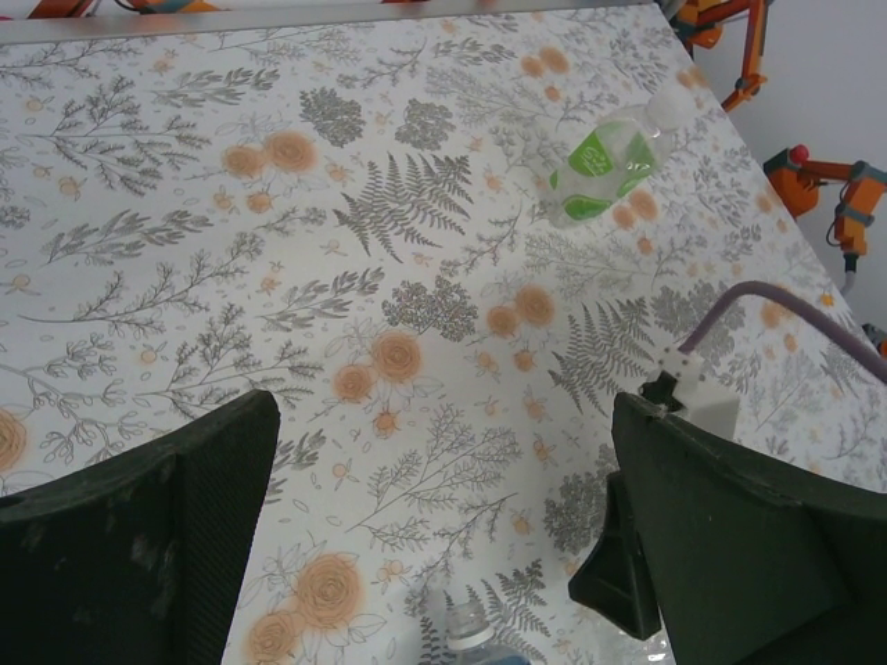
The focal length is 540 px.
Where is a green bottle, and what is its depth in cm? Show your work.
Position in the image: (596, 166)
Opposite edges: (597, 129), (639, 180)
Span in pixels = √((639 − 597)² + (180 − 129)²) = 66 px
Actual span ≈ 5.8 cm
Distance = focal length × actual span ÷ span in pixels = 540 × 5.8 ÷ 66 = 47.5 cm
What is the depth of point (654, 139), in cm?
45.0
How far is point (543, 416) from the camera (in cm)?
46.4
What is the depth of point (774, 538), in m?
0.073
